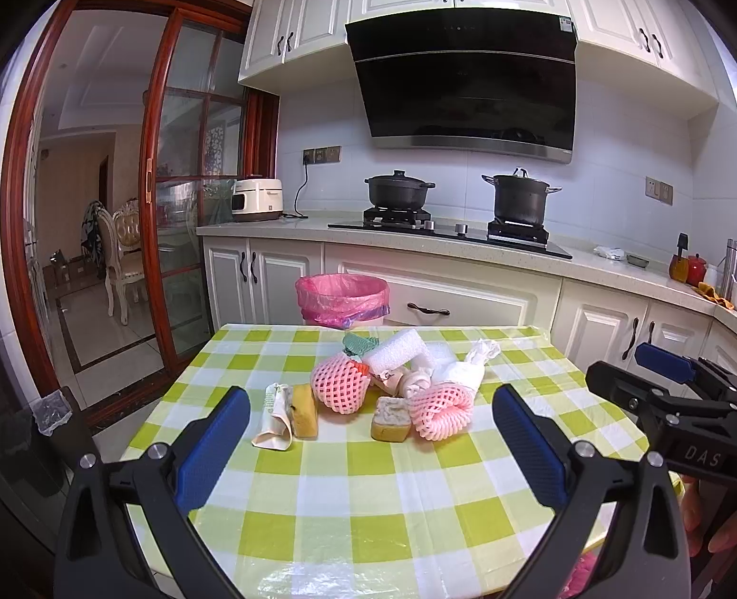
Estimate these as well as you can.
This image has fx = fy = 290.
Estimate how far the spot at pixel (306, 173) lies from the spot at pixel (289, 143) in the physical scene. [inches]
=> 10.0 in
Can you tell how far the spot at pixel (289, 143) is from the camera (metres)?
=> 1.573 m
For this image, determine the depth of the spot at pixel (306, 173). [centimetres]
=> 157.7 cm
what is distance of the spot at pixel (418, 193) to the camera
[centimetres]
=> 103.0 cm
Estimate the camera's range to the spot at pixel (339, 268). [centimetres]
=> 96.4 cm
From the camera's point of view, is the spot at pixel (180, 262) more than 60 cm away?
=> yes
